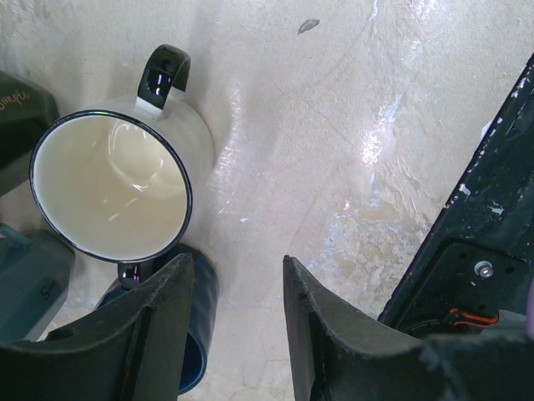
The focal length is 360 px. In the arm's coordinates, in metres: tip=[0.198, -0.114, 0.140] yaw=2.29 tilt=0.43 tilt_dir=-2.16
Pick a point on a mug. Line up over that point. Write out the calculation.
Mug: pixel (122, 162)
Spot straight below the gripper: (265, 163)
Offset right in the picture: about -0.109 m
Offset up in the picture: about -0.003 m
Picture right, in the arm's axes = (cos(yaw), sin(yaw)) = (cos(2.29), sin(2.29)) = (-0.659, 0.752)
Picture up, in the arm's axes = (-sin(yaw), cos(yaw)) = (-0.752, -0.659)
Move = offset right * picture right + offset up * picture up = -0.109 * (-0.659, 0.752) + (-0.003) * (-0.752, -0.659) = (0.074, -0.080) m
Goal = tip + move = (0.198, -0.114) + (0.074, -0.080) = (0.272, -0.194) m
Length of the move = sqrt(0.074^2 + (-0.080)^2) = 0.109 m
Already lined up (within 0.02 m)? 0.109 >= 0.02, so no
